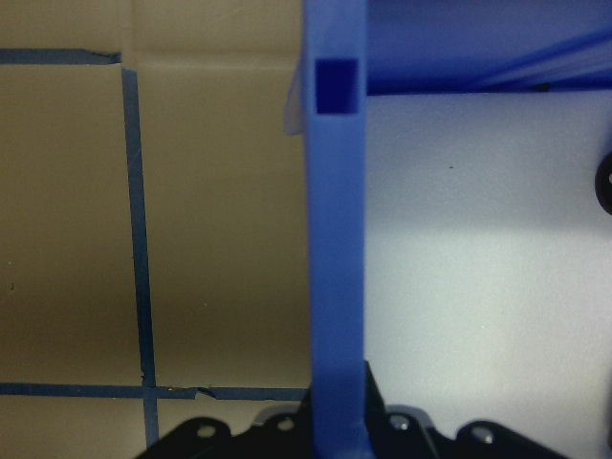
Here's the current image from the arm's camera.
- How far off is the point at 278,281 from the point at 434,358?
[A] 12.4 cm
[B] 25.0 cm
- [A] 12.4 cm
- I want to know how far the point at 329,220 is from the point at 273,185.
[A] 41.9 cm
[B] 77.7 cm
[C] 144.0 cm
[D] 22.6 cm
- [D] 22.6 cm
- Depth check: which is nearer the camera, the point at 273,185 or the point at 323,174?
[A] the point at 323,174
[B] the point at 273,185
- [A] the point at 323,174
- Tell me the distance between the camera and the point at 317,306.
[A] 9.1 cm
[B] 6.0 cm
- [A] 9.1 cm
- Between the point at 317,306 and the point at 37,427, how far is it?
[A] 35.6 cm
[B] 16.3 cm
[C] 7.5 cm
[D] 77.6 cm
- [A] 35.6 cm
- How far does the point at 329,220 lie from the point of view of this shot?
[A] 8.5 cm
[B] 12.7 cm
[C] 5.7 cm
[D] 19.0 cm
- [A] 8.5 cm
